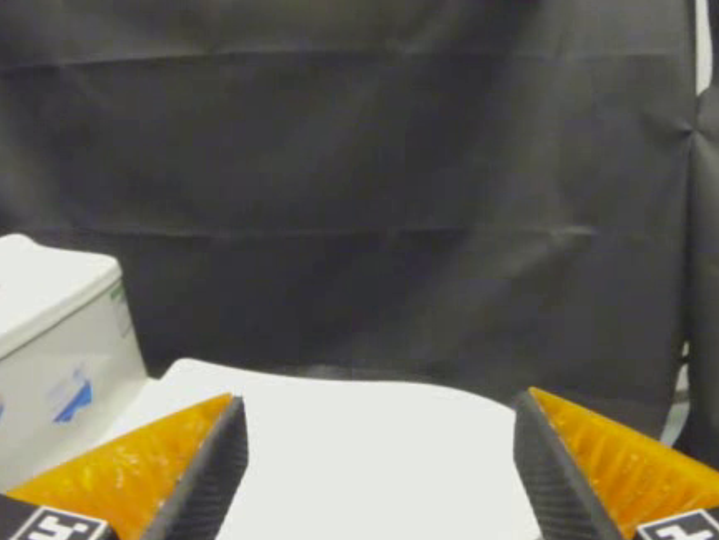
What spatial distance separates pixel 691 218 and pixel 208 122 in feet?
3.23

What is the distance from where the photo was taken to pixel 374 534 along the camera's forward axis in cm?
41.1

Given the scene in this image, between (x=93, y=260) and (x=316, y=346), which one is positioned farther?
(x=316, y=346)

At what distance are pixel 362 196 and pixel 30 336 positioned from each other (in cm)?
76.3

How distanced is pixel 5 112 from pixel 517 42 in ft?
3.74

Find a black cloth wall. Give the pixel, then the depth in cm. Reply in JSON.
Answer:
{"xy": [379, 135], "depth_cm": 101.3}

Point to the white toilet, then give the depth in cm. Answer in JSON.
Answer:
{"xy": [246, 520], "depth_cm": 42.2}

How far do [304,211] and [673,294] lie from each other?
2.562 feet

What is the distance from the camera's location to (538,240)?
107.6cm

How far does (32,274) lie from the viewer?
509mm

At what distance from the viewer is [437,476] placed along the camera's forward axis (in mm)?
491

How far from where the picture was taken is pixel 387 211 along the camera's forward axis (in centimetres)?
108.2

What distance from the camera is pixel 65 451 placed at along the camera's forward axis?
1.452 ft

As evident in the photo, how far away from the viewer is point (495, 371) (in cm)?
119.2

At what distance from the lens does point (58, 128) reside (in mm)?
1003

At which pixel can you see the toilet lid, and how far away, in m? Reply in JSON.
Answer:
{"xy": [362, 486], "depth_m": 0.478}

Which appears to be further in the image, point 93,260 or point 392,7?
point 392,7

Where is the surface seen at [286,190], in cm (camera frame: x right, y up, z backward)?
(-14.8, 18.1, -106.1)

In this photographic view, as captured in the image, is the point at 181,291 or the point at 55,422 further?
the point at 181,291

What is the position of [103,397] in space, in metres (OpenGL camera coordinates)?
(-0.289, -0.176, -0.545)
